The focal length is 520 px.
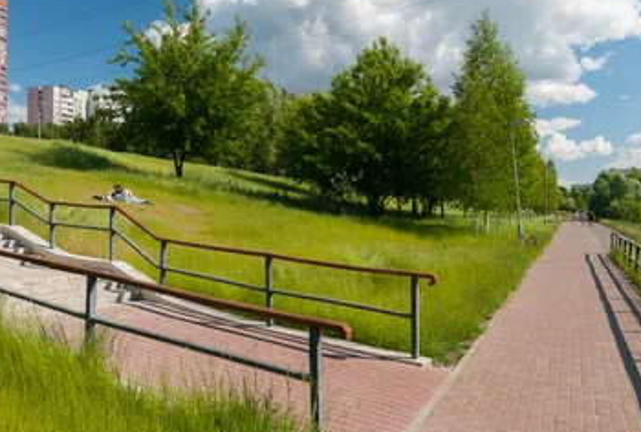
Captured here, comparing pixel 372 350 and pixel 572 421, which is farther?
pixel 372 350

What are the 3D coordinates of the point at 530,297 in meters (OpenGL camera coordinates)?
(4.53, -1.72, -11.42)

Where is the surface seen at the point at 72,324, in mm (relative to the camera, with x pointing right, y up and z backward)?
(-3049, -1319, -6590)

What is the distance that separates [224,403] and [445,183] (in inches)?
1121

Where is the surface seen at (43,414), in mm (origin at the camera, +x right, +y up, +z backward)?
(-1816, -1288, -3564)

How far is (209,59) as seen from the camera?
98.1 feet

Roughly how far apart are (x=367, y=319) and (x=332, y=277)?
9.73 ft

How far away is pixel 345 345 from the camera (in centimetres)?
681

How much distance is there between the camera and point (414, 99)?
33.6 meters

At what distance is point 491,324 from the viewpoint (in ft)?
28.3

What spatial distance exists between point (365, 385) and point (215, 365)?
152 centimetres

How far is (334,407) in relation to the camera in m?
4.78

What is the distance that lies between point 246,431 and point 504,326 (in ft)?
20.6

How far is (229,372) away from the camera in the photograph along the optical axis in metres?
4.71

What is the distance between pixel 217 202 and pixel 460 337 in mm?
18851

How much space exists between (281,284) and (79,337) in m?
4.67

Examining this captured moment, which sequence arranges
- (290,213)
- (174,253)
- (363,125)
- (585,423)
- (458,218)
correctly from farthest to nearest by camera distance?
(458,218) → (363,125) → (290,213) → (174,253) → (585,423)

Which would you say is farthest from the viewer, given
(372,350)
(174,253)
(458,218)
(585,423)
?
(458,218)

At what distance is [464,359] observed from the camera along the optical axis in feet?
21.5

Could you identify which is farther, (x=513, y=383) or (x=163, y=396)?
(x=513, y=383)

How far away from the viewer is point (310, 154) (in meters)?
35.0

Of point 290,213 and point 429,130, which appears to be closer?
point 290,213

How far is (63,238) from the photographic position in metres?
12.0
